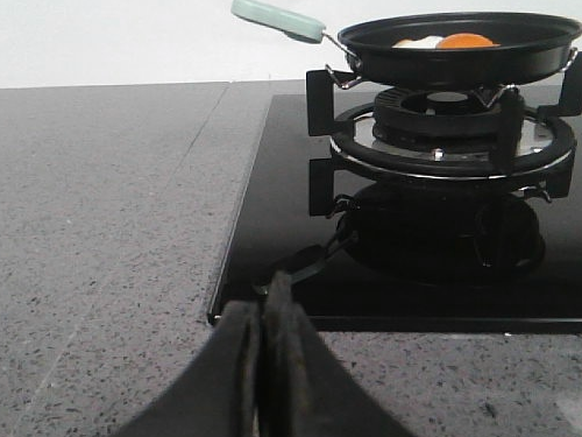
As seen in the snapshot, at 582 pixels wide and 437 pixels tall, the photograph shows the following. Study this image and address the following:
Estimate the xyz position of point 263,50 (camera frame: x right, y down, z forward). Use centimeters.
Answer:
(-3.4, -20.7, 70.4)

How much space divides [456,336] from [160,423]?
0.197 metres

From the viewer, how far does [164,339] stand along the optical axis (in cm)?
24.7

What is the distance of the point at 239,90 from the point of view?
2.207 feet

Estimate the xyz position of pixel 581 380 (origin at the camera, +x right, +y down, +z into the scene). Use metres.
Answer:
(0.109, 0.061, 0.221)

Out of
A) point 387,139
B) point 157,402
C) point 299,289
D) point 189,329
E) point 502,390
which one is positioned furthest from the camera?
point 387,139

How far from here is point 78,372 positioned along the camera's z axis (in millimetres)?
230

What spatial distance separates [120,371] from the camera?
0.229m

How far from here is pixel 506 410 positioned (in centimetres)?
20.8

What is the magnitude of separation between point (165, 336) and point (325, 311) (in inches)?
2.83

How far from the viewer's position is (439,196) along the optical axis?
36.5cm

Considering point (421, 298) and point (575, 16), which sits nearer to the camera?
point (421, 298)

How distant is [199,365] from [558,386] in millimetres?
176

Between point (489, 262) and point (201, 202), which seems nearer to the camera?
point (489, 262)

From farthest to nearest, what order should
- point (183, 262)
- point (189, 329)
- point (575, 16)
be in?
point (575, 16)
point (183, 262)
point (189, 329)

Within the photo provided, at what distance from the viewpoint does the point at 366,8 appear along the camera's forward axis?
26.66 inches

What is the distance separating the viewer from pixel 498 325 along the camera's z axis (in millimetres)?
251

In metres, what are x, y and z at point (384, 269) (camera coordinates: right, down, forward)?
(0.047, 0.026, 0.290)

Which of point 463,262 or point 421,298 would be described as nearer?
point 421,298

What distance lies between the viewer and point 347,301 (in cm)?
26.6

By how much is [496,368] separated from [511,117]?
19.0cm

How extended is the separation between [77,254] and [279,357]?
249 mm

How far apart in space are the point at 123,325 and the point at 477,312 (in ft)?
0.518
